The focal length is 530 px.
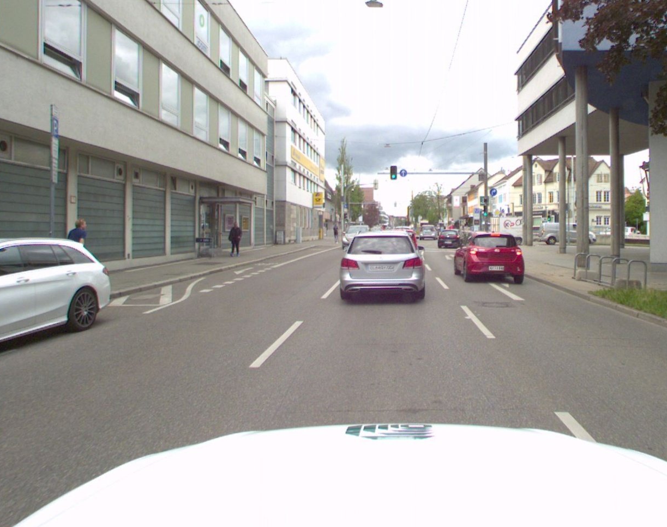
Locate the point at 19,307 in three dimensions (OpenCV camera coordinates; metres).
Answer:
(-4.05, 0.54, 7.37)

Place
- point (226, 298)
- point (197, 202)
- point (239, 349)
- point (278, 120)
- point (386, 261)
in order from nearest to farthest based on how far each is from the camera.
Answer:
point (239, 349), point (386, 261), point (226, 298), point (197, 202), point (278, 120)

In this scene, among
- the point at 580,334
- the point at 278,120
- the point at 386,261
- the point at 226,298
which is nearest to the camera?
the point at 580,334

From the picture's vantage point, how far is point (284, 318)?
938 centimetres

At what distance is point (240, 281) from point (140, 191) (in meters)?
7.24

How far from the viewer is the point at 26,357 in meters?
7.05

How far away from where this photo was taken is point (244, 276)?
17.8 meters

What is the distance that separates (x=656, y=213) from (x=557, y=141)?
14.7 m

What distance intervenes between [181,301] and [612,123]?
67.2ft

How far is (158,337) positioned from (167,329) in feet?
2.22

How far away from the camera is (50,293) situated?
7941mm

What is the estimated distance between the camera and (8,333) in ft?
23.7

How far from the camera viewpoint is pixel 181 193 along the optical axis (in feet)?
80.1

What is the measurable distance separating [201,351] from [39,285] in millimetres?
2630

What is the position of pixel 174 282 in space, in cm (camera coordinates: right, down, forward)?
(-452, 50, 1589)

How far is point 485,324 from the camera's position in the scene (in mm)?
8343

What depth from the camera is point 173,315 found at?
999 centimetres

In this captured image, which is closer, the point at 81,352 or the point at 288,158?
the point at 81,352

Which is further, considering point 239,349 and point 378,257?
point 378,257

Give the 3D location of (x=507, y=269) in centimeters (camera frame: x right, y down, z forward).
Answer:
(483, 15, 1429)

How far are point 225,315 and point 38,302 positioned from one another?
3.03 m

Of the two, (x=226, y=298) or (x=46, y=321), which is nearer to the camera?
(x=46, y=321)

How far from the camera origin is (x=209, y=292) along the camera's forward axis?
13.7 m
